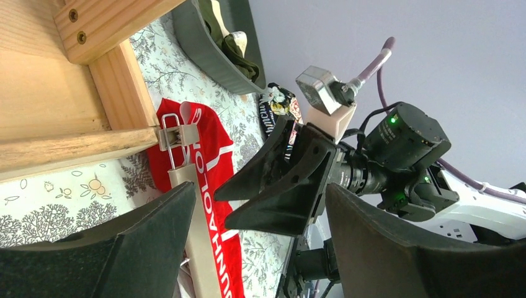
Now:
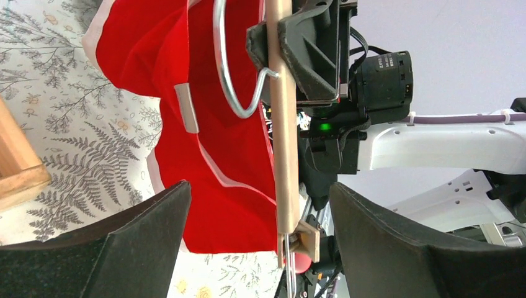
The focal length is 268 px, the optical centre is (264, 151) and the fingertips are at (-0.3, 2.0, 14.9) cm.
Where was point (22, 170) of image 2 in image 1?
[149, 126]
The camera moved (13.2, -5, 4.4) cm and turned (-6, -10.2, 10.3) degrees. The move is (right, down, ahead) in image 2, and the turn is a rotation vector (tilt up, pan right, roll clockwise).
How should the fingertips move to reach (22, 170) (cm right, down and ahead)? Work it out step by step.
Match in image 1: (149, 126)
Lens distortion: small
Without the rotation = (149, 126) rotated by (6, 10.2, -10.3) degrees = (196, 116)
Parallax in x = 196 - 22 = 174 px
Pixels from centre = 196 - 264 = -68 px
Depth = (focal length * move right - pixels from centre * move ahead) / parallax = (268 * 13.2 - (-68) * 4.4) / 174 = (3537.6 - (-299.2)) / 174 = 3836.8 / 174 = 22.1 cm
Right of the camera ≈ -20.3 cm
Down from the camera ≈ 1.6 cm
Offset = (right, down, depth) - fingertips = (-20.3, 1.6, 22.1) - (-0.3, 2.0, 14.9) = (-20.0, -0.4, 7.2) cm
Between the fingers? no
